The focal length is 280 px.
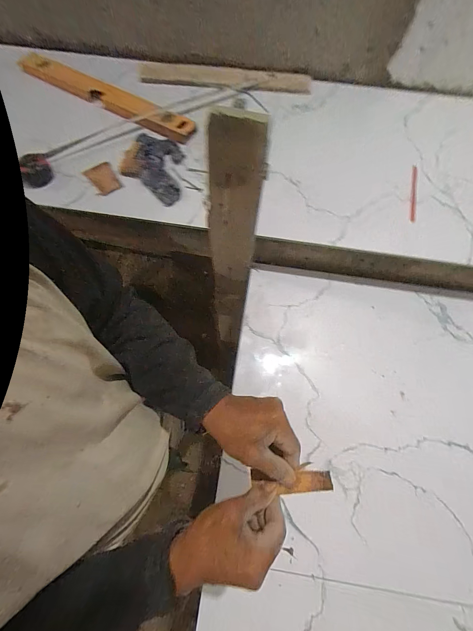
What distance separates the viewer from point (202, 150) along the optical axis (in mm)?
723

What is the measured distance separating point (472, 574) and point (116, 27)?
5.158 feet

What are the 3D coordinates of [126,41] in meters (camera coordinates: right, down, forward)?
(-0.350, -0.868, 0.878)

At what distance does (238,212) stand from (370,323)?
1.288 feet

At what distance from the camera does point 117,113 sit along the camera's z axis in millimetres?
772

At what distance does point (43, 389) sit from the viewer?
0.216 meters

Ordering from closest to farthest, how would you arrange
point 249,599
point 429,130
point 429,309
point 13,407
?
point 13,407 < point 249,599 < point 429,309 < point 429,130

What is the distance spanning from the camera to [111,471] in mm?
313

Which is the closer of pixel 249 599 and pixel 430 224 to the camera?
pixel 249 599

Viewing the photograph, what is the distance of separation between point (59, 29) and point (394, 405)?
1.402 m

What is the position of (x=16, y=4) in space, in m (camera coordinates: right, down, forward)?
(-0.648, -0.915, 0.815)

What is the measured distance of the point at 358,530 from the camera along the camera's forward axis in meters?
0.487

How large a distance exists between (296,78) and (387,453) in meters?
0.990

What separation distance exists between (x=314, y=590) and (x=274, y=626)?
80 millimetres

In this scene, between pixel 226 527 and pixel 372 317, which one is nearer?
pixel 226 527

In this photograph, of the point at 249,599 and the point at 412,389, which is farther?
the point at 412,389

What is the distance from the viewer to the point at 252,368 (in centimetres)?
60.9

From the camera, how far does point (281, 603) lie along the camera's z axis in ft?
1.467

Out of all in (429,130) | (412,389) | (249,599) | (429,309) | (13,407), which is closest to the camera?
(13,407)

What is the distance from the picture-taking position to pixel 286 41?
0.809 meters

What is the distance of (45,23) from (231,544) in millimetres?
1385

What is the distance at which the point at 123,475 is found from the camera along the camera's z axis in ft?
1.071

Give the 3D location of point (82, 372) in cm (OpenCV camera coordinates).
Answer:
(-15.0, 5.6, 27.1)
